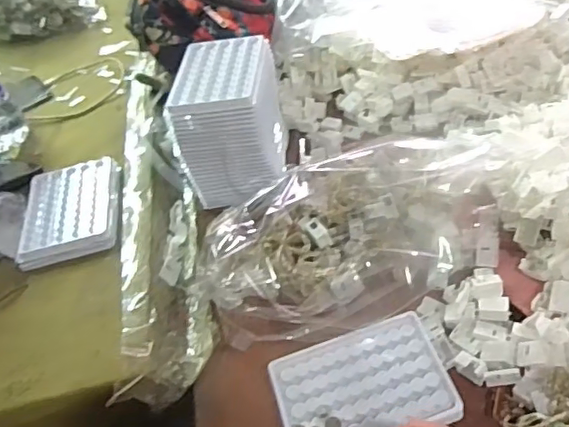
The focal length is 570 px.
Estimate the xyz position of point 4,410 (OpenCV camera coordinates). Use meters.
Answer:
(-0.221, 0.157, 0.481)

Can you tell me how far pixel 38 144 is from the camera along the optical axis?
762mm

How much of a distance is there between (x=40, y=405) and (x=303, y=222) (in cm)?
26.7

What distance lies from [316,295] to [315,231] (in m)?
0.061

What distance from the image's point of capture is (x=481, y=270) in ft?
1.629

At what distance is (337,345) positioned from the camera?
47.0cm

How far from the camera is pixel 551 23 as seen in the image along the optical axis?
2.268ft

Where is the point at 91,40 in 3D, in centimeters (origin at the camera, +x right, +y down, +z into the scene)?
(-30.6, -27.7, 96.5)

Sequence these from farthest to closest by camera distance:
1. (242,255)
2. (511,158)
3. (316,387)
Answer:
(242,255), (511,158), (316,387)

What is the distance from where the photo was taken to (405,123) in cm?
68.3

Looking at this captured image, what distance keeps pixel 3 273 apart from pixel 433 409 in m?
0.441

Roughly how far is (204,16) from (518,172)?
1.343ft

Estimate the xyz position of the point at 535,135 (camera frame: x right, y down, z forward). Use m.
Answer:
(0.233, -0.073, 0.510)

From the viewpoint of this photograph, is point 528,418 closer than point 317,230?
Yes

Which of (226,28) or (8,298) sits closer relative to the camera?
(8,298)

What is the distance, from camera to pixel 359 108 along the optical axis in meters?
0.709

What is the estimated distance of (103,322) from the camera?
51.8cm

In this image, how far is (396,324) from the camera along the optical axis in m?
0.469

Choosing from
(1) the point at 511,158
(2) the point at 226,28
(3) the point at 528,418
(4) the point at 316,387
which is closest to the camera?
(3) the point at 528,418

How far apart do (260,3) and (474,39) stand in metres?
0.288

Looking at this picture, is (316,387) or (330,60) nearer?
(316,387)

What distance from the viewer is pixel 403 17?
717 mm

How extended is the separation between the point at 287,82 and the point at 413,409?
0.480 m
